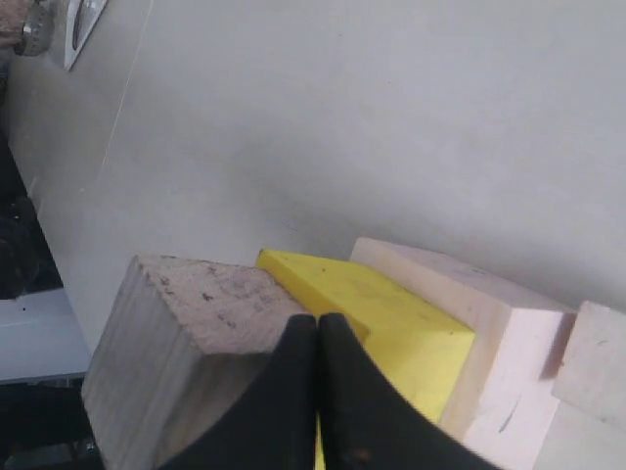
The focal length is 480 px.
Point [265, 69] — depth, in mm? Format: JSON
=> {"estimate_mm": 453}
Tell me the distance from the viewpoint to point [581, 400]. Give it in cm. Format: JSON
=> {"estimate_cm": 17.9}
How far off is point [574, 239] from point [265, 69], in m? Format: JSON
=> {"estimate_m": 0.316}
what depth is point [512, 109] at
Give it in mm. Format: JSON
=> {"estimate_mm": 264}
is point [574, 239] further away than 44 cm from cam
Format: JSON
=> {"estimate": false}
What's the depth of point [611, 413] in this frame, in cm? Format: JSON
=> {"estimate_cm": 17.1}
